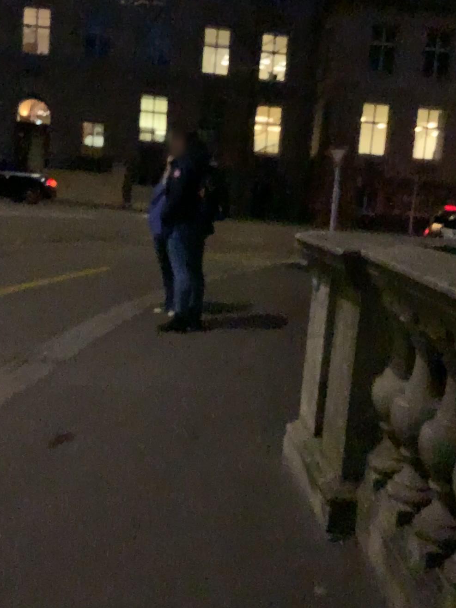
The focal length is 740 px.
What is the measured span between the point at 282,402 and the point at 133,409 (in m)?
0.89

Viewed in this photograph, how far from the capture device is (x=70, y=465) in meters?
3.27

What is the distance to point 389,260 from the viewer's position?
2263 mm

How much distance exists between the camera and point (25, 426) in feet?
12.2

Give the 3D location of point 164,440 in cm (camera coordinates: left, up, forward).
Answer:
(31, -67, 365)

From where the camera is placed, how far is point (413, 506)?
7.62 feet

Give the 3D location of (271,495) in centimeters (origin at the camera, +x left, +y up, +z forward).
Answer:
(-18, -79, 308)

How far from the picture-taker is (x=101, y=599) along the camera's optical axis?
2270 mm

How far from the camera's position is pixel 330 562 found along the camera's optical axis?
2.57 m

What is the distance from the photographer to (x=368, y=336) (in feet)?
8.53

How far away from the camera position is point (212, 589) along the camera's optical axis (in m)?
2.36

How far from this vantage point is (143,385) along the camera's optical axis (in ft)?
15.2

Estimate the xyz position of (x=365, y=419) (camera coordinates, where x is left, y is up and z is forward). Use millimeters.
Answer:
(-492, -415, 2662)
